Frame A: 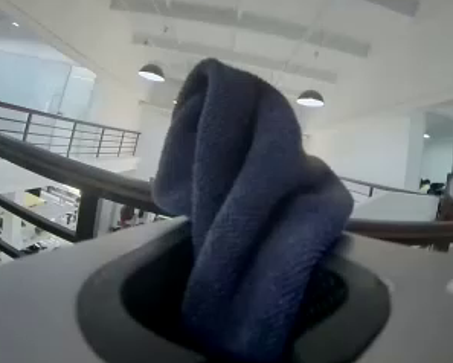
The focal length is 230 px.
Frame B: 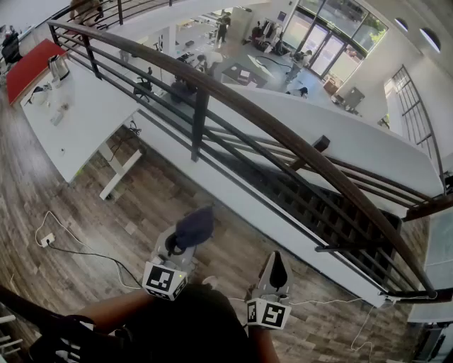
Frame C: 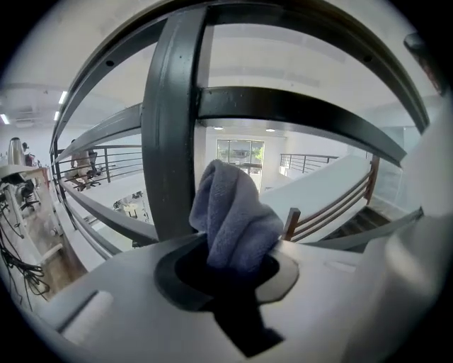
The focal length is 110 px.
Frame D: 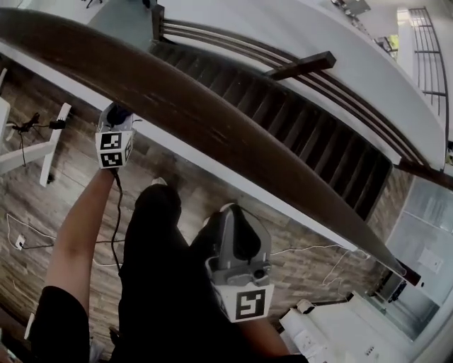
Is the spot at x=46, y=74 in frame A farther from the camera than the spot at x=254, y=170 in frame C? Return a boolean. False
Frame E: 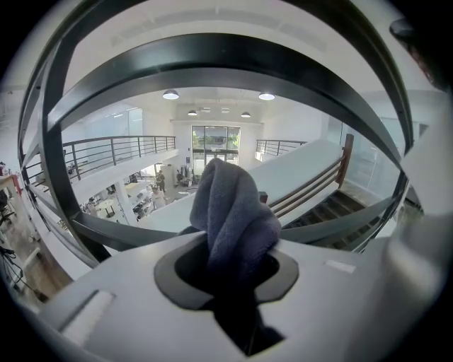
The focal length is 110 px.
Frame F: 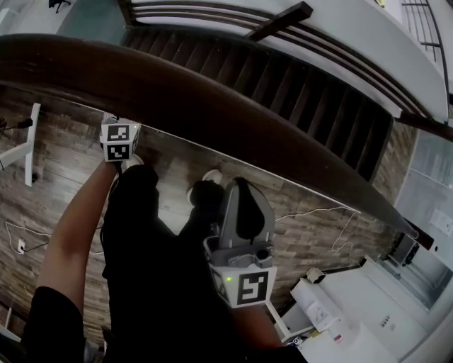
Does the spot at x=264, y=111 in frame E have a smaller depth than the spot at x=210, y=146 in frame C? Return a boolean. True
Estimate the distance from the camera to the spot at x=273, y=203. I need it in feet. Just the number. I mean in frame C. 4.5
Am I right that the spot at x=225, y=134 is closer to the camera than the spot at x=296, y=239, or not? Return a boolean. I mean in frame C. False
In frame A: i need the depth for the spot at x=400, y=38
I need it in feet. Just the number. 7.7
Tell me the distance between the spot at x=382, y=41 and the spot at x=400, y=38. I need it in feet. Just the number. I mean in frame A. 1.6
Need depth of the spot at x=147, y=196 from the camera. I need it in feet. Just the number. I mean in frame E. 12.0
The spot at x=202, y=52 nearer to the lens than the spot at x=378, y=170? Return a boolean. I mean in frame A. False
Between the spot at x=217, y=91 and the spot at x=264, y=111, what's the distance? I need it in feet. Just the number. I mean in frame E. 8.4
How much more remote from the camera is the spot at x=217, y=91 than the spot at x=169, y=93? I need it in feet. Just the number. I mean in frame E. 5.8
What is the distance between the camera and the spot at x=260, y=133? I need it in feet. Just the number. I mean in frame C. 19.0
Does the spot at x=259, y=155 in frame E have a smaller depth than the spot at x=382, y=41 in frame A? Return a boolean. False
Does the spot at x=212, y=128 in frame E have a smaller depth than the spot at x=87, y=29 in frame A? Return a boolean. False
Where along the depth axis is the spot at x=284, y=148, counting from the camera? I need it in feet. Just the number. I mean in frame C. 19.1
